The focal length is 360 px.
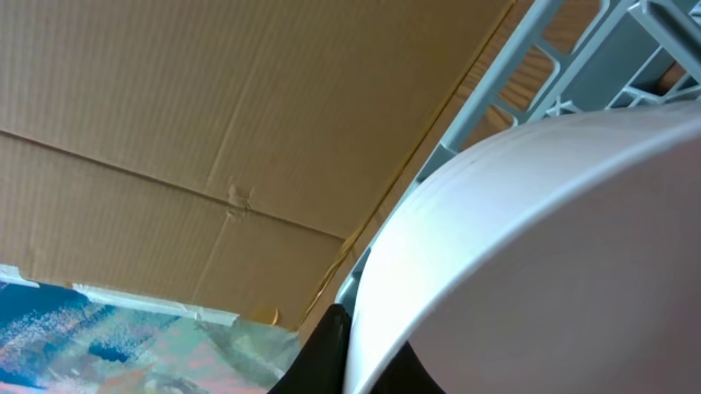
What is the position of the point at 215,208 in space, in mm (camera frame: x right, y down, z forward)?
(-181, 14, 465)

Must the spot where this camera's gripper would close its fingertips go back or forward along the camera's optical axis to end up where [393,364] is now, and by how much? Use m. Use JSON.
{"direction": "back", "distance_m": 0.034}

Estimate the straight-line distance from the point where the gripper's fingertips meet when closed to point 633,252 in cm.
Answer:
10.0

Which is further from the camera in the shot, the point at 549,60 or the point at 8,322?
the point at 8,322

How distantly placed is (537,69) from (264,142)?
1.001 feet

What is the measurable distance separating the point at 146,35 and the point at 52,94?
118 millimetres

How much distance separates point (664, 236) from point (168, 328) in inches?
25.27

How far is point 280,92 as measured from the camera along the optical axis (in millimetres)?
399

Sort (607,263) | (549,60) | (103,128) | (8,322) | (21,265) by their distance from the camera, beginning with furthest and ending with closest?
(8,322)
(21,265)
(103,128)
(549,60)
(607,263)

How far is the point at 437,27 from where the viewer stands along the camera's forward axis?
388 mm

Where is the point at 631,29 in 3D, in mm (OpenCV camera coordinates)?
(164, -99, 207)

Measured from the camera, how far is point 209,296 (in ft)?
1.797

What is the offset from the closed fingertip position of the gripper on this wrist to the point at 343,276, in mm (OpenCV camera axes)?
(-14, 84, 437)

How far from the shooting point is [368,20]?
0.372m

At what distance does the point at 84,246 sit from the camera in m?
0.462

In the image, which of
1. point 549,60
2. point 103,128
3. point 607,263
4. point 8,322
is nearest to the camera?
point 607,263

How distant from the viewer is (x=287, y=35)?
1.205 feet

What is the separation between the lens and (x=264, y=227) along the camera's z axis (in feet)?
1.627

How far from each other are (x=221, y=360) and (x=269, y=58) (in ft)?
1.766

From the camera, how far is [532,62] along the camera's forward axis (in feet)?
0.698

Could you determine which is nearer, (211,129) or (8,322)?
(211,129)

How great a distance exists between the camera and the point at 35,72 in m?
0.345

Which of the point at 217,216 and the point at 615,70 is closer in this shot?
the point at 615,70

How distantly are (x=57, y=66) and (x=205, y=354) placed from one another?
493 mm

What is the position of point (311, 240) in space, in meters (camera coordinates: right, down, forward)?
(-0.061, 0.063, 0.524)

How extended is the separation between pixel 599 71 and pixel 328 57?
258 mm

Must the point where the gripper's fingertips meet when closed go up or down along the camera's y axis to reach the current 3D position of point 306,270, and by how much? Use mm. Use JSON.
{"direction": "down", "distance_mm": 81}
